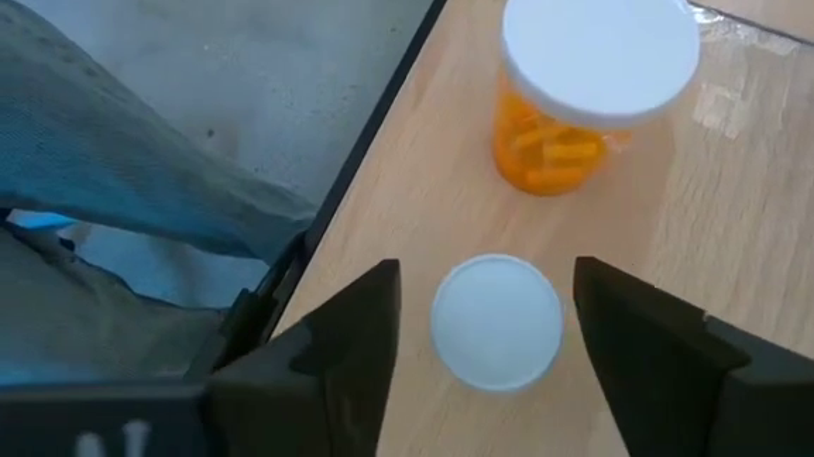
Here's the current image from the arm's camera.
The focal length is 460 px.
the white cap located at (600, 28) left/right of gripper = Right.
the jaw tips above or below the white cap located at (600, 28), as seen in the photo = Below.
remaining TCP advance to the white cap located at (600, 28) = 0.015 meters.
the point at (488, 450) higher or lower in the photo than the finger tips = Lower.
